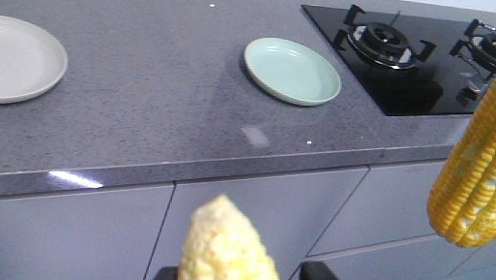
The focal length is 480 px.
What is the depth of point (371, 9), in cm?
130.3
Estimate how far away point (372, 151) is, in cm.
86.5
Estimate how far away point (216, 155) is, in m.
0.72
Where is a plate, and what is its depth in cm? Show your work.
Location: (288, 70)
Opposite edges: (246, 49), (336, 94)
Size in the image = √((336 - 246)² + (94 - 49)²) = 101 px
Real size ≈ 19.2 cm
Depth = focal length × real size / size in the image = 480 × 19.2 / 101 = 91.2 cm
